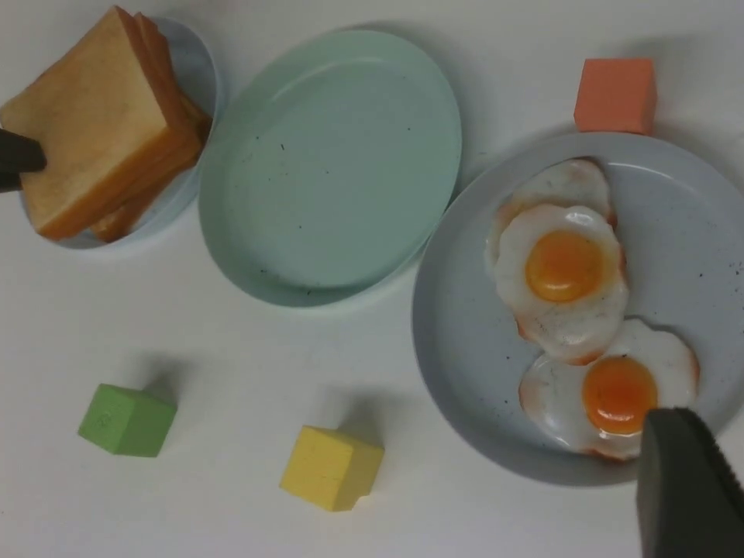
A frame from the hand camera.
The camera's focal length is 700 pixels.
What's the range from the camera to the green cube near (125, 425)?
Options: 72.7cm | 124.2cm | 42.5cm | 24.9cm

42.5cm

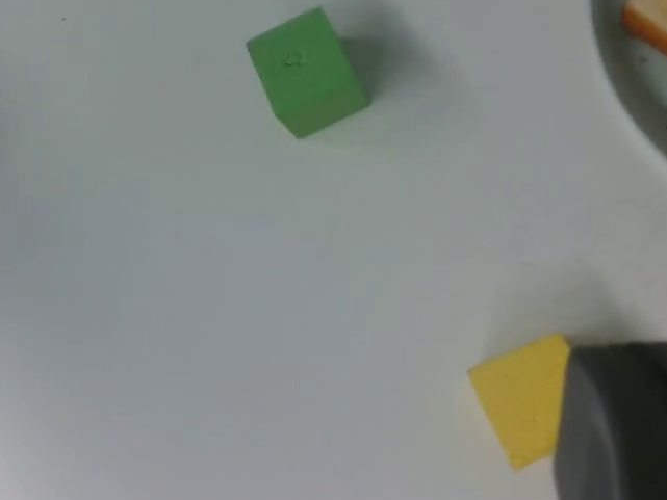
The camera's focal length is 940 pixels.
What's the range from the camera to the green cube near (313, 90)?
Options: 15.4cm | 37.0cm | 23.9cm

37.0cm

